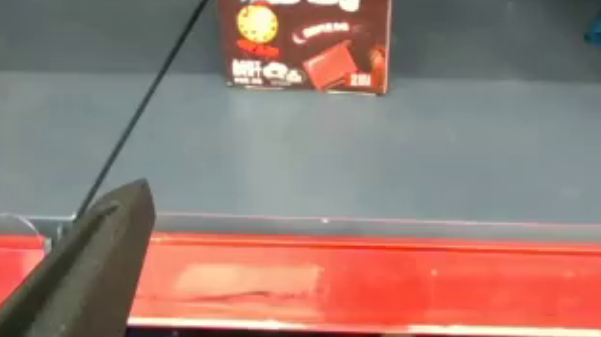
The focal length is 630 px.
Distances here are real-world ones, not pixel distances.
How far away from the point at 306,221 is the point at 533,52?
0.221 metres

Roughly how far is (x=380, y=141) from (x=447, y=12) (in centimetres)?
18.2

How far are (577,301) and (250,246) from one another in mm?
139

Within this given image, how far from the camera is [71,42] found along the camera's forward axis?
42.0 centimetres

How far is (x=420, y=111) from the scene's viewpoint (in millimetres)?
335

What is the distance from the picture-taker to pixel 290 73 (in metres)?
0.345

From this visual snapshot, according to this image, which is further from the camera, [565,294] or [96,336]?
[565,294]

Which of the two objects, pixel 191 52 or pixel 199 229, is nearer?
pixel 199 229

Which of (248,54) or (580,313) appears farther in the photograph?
(248,54)

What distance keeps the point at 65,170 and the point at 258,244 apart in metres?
0.105

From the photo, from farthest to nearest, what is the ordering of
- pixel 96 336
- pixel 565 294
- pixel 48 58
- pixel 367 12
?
pixel 48 58
pixel 367 12
pixel 565 294
pixel 96 336

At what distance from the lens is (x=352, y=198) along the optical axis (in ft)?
0.893

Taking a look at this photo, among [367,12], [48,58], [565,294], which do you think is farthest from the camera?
[48,58]

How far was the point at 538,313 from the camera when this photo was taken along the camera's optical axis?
25.6 centimetres

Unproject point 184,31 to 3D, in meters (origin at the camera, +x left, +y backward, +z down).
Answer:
(0.076, -0.433, -0.090)

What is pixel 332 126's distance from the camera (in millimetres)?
321

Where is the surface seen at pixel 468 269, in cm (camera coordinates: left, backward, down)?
(-7.0, -25.5, 4.2)

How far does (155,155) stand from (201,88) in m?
0.069

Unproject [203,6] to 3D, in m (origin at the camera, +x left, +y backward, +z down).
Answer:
(0.069, -0.473, -0.116)

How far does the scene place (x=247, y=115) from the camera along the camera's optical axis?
0.334 meters

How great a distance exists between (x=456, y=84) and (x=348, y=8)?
0.084 metres

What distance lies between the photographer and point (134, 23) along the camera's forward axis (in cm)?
44.5

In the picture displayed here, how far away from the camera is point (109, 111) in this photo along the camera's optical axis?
346 millimetres
